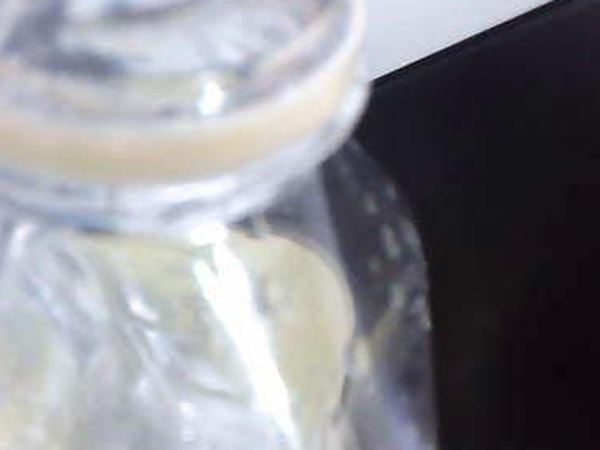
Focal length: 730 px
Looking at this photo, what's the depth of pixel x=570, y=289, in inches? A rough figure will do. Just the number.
9

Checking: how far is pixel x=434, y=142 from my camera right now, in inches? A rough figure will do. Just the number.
9

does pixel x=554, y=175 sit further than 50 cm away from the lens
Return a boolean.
False

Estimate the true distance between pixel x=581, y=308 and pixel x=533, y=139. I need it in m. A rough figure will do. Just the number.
0.05

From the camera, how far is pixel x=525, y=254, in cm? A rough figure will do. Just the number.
22

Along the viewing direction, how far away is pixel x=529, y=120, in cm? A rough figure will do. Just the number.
22

